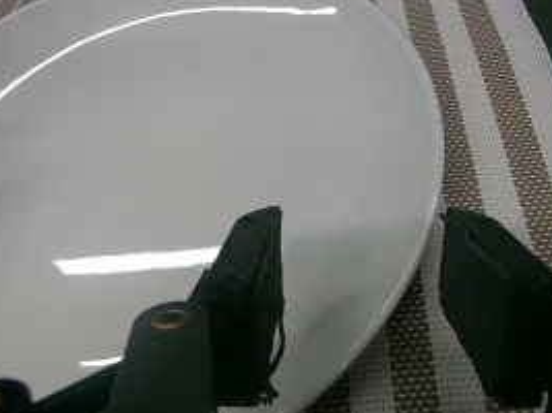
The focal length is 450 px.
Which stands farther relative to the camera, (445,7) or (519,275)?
(445,7)

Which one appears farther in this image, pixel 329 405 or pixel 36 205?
pixel 36 205

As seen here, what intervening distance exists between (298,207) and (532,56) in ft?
0.356

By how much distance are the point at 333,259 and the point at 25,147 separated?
5.33 inches

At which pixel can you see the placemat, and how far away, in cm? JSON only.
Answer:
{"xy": [495, 120], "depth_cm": 15.0}

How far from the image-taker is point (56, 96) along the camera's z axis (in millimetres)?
197

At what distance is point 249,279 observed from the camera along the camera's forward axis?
7.2cm

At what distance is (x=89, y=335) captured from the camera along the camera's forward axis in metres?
0.120

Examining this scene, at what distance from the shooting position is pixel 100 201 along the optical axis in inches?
6.41

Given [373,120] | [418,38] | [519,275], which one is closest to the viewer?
[519,275]

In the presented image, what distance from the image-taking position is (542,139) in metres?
0.143

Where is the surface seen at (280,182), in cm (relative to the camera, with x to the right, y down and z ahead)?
(0.2, -0.8, 15.2)

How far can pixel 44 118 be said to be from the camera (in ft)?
0.630

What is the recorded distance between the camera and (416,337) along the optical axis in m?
0.119

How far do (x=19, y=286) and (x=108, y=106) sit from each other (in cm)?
8.1

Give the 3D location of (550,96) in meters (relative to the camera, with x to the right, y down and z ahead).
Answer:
(0.098, -0.040, 0.151)

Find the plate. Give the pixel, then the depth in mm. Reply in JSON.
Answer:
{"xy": [143, 151], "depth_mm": 174}

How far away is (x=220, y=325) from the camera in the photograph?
72mm

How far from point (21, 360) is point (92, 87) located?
0.118 m
